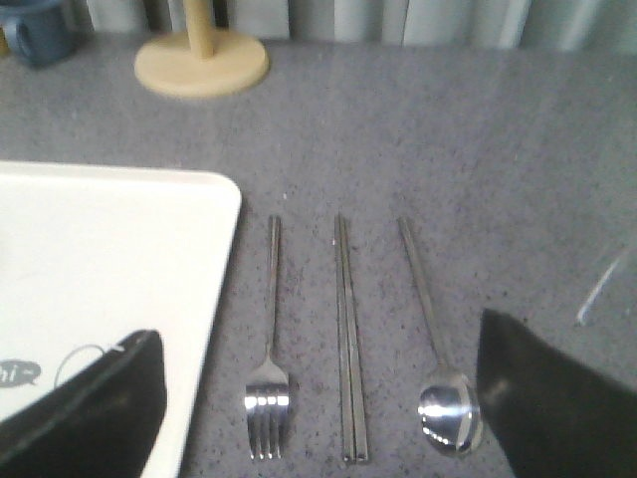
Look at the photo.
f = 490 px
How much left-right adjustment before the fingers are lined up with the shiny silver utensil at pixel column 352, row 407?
18 millimetres right
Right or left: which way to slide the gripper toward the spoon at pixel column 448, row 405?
right
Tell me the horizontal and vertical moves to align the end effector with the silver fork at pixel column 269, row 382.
31 millimetres left, 115 millimetres down
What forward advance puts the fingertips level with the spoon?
136 millimetres
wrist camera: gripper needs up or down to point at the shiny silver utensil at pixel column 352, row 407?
down
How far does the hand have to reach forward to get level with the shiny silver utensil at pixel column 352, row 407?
133 millimetres
